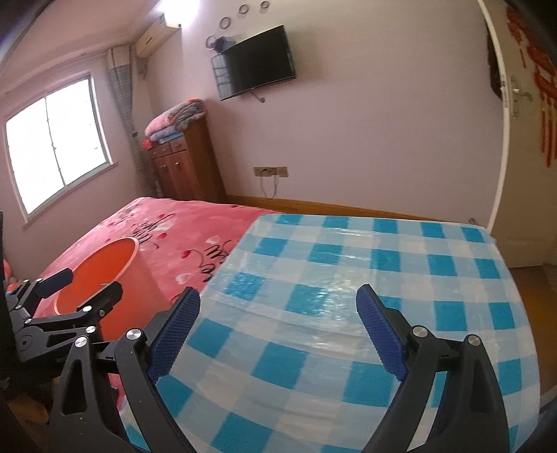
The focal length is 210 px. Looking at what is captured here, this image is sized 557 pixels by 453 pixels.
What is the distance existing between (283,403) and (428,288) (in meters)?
0.265

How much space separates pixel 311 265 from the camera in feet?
1.201

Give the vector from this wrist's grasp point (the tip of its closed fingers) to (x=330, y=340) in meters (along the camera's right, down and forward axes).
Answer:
(0.062, 0.102, 0.114)

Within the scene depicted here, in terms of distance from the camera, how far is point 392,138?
1.113 m

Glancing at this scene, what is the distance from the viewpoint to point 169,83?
1729mm

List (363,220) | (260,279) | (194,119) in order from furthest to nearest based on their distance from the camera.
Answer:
(194,119) > (363,220) > (260,279)

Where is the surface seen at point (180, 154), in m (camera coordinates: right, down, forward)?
(-0.956, -0.728, 1.805)

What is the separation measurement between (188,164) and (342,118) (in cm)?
140.8

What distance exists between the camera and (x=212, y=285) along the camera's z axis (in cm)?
35.8

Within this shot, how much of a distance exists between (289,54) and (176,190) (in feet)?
5.911

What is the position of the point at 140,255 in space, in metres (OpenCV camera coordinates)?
(-0.219, 0.039, 0.281)

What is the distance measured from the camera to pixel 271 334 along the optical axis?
266mm

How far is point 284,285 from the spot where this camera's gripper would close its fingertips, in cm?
21.4

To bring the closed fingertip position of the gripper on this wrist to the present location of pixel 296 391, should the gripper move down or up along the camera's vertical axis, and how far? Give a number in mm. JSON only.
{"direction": "down", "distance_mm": 144}

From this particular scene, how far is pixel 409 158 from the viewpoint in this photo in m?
1.119

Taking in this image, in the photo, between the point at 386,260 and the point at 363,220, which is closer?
the point at 386,260

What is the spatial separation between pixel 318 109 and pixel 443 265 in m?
1.295

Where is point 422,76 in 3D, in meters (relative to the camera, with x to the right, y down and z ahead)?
(0.806, -0.878, 0.770)

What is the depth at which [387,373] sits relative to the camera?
18.6 cm

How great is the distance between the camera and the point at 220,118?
1704 mm

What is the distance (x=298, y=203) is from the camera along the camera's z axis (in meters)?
1.775

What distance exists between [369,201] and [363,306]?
58.45 inches

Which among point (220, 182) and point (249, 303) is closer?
point (249, 303)

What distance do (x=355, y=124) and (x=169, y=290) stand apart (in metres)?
1.329

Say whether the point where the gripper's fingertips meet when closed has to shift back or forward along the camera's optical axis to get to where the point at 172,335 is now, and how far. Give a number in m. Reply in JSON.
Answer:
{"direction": "back", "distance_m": 0.051}

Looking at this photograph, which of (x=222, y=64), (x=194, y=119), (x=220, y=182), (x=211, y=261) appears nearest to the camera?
(x=211, y=261)

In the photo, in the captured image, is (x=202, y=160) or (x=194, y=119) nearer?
(x=194, y=119)
